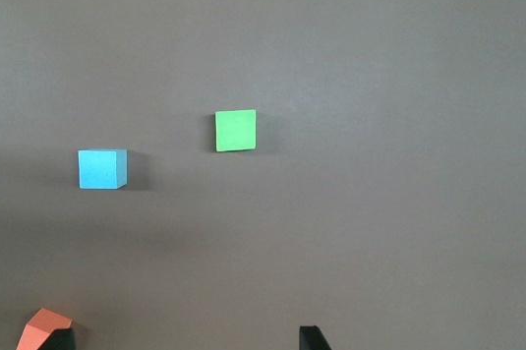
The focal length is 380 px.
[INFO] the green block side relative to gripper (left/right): right
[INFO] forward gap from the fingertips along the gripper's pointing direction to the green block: 42 cm
